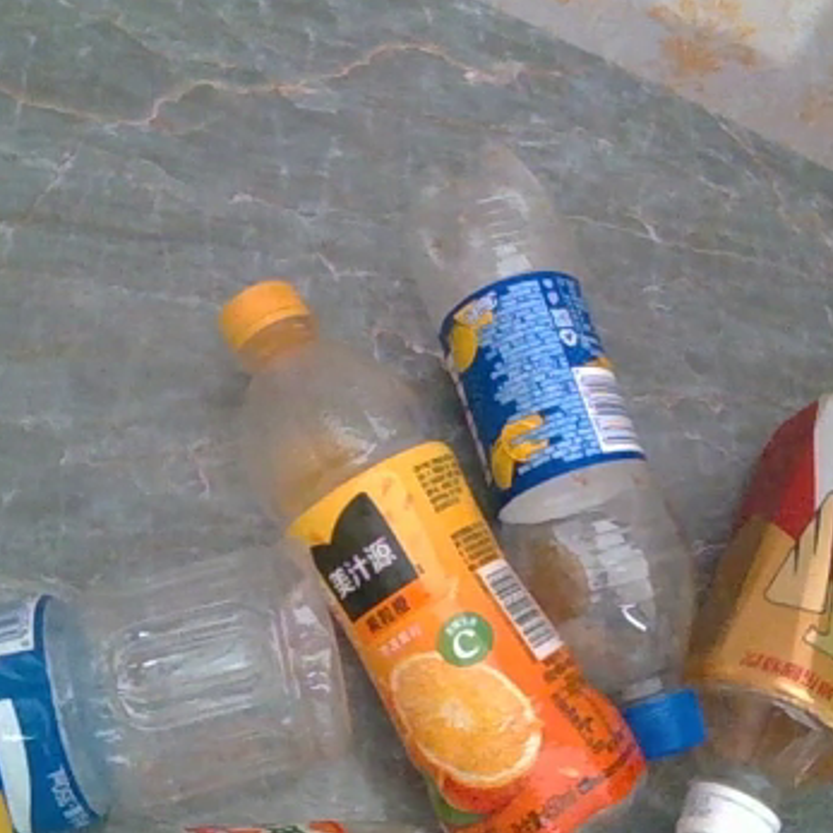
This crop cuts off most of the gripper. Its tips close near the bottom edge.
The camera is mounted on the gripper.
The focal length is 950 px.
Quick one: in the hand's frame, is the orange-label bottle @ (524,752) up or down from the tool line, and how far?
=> down: 4.7in
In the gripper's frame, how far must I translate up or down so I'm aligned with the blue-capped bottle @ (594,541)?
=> down: 3.6in
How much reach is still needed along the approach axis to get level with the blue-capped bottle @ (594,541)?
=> roughly 8.1in
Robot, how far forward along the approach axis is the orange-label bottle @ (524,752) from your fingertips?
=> roughly 5.4in
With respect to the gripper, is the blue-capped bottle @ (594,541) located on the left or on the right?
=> right
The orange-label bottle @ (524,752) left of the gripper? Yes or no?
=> no
